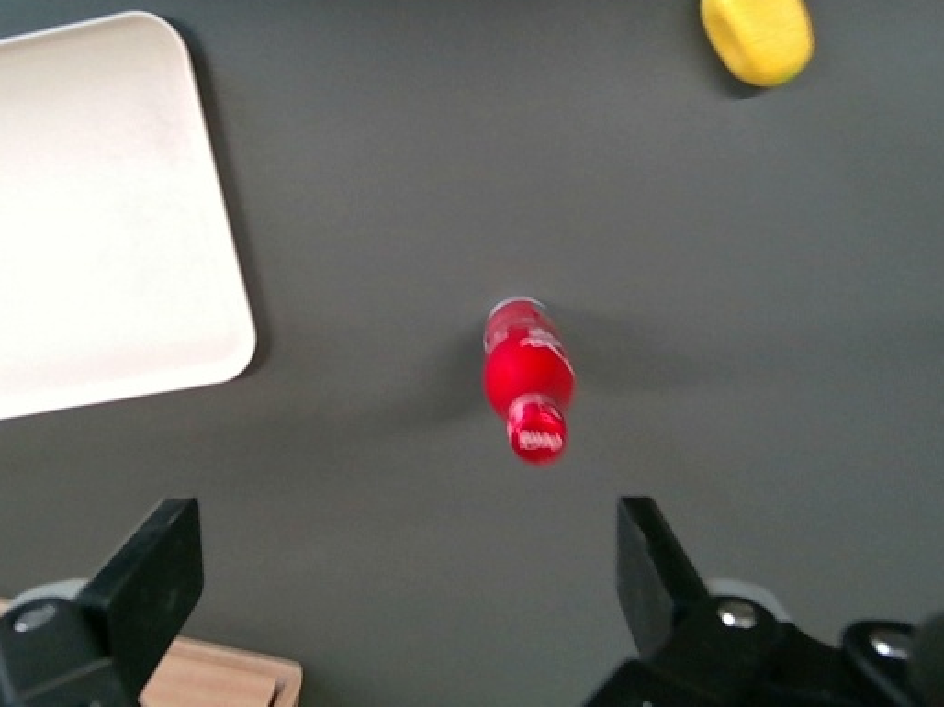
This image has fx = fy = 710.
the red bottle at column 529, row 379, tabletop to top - 187 millimetres
